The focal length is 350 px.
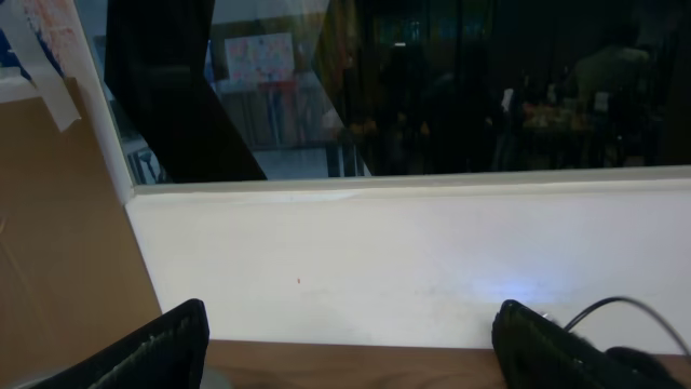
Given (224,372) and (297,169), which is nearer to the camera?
(297,169)

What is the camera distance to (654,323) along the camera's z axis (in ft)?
2.182

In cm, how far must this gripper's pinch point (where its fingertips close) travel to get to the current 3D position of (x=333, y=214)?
56.8

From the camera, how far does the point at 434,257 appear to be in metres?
0.672

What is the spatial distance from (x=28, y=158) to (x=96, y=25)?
0.902ft

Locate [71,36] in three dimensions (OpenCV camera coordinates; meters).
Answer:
(-0.486, -0.279, 0.610)

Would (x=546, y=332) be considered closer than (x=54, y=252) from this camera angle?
Yes

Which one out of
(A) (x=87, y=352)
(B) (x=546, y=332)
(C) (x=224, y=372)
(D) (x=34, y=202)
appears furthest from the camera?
(C) (x=224, y=372)

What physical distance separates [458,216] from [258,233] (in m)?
0.386

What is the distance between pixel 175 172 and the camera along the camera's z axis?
724 millimetres

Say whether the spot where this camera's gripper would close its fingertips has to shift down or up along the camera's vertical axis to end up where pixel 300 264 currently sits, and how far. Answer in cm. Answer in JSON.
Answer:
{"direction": "down", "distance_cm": 10.7}

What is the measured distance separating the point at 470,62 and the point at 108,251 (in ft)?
2.440

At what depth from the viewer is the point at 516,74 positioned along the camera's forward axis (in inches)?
22.47

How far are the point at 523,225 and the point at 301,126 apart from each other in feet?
1.440

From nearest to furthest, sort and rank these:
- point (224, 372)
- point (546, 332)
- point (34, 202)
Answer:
point (546, 332), point (34, 202), point (224, 372)

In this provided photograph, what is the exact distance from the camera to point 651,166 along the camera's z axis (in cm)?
59.3

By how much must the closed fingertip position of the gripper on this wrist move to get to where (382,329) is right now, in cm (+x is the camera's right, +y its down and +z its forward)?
(7.6, 25.5, 66.0)

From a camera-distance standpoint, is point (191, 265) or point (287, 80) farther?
point (191, 265)

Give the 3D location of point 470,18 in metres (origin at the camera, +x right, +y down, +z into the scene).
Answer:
(0.194, -0.279, 0.552)

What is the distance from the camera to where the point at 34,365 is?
53.7 cm

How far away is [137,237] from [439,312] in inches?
25.80

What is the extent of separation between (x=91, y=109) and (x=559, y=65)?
0.819 metres

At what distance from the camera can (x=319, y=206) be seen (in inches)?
26.02

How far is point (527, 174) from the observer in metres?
0.619

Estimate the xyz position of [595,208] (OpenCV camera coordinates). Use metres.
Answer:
(0.426, 0.023, 0.597)

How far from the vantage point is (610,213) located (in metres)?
0.597

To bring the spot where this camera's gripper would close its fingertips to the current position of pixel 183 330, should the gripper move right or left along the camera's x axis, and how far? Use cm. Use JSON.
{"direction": "left", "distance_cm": 4.0}
